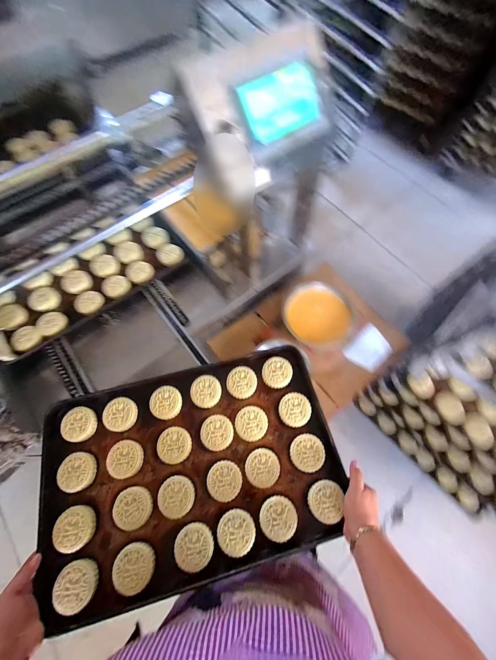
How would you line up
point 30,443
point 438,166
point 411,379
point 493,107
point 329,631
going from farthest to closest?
1. point 438,166
2. point 493,107
3. point 411,379
4. point 30,443
5. point 329,631

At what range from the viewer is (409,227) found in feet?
7.018

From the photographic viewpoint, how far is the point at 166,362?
2.549 feet

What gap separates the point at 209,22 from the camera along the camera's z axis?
1.679 m

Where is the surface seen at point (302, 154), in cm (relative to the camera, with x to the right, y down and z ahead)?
(13.4, -43.1, 66.6)

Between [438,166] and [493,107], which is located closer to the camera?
[493,107]

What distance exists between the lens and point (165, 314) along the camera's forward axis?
2.688 ft

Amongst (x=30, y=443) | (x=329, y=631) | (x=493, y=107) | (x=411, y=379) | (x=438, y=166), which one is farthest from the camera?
(x=438, y=166)

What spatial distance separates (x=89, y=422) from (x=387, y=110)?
266.4 cm

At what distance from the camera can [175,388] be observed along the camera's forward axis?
2.091ft

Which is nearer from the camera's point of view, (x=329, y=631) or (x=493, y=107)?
(x=329, y=631)

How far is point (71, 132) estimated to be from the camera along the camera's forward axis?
120.1 cm

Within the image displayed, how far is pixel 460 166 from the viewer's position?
1.830m

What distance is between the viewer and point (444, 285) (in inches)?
55.66

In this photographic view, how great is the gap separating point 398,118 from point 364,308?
1.940 meters

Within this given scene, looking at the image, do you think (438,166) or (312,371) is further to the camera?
(438,166)

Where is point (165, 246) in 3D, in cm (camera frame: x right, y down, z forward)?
(-26.6, -26.8, 87.6)

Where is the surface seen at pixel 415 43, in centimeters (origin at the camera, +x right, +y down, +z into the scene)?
(102.4, -175.3, 166.2)

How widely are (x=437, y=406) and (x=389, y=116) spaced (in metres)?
2.220

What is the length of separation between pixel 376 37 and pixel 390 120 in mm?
513

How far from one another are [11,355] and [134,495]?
0.497 m

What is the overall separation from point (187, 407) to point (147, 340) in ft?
1.500

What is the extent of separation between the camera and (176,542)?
0.510 metres
